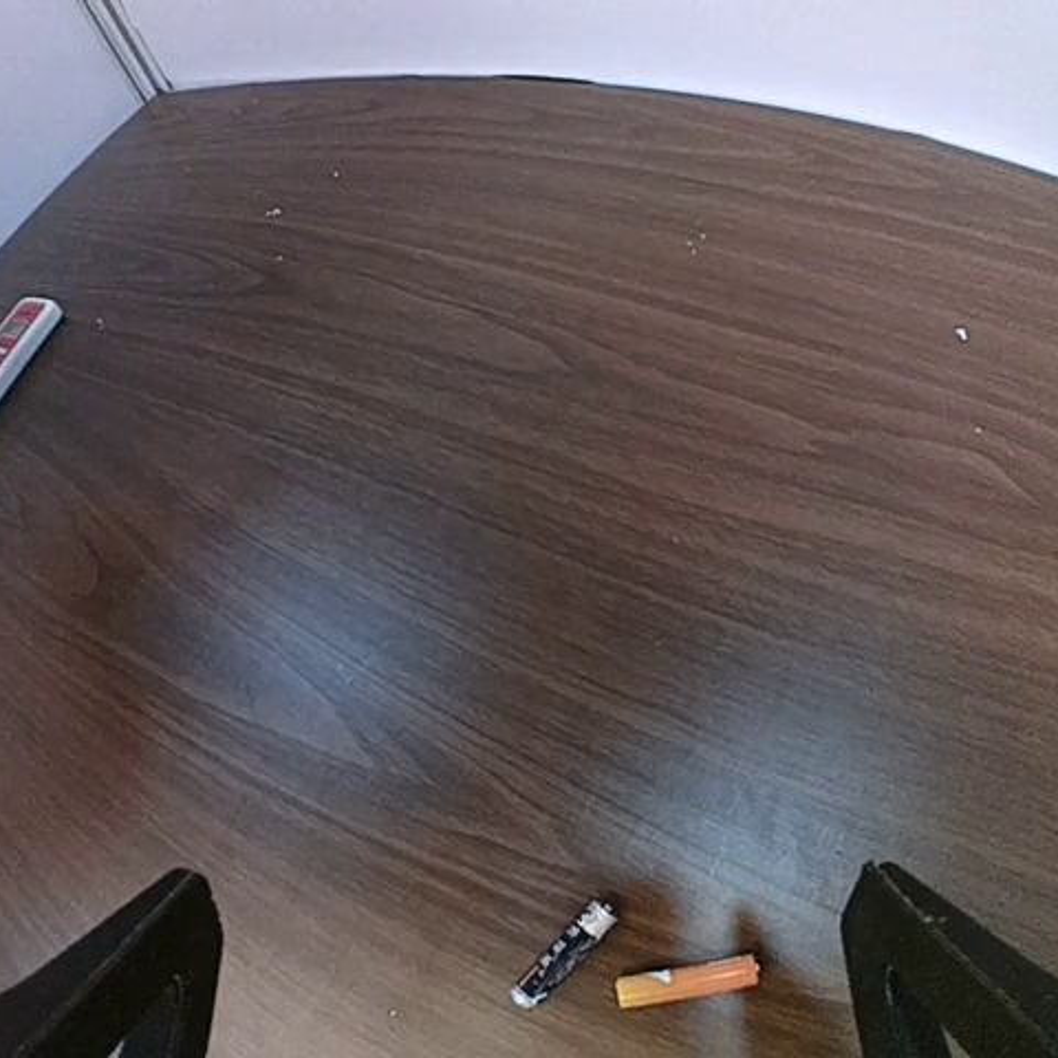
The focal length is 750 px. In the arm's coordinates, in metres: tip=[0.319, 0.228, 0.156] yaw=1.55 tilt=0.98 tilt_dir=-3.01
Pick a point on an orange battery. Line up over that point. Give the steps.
Orange battery: at (728, 975)
Going straight down, the gripper lands at: (633, 927)
Offset right in the image ≈ 0.029 m
Offset up in the image ≈ -0.018 m
Image right, in the arm's axes = (cos(yaw), sin(yaw)) = (cos(1.55), sin(1.55)) = (0.021, 1.000)
Image up, in the arm's axes = (-sin(yaw), cos(yaw)) = (-1.000, 0.021)
Move = offset right * image right + offset up * image up = 0.029 * (0.021, 1.000) + (-0.018) * (-1.000, 0.021) = (0.019, 0.029) m
Goal = tip + move = (0.319, 0.228) + (0.019, 0.029) = (0.338, 0.257) m
Distance to move = sqrt(0.019^2 + 0.029^2) = 0.035 m
Lined up already (within 0.02 m)? 0.035 >= 0.02, so no
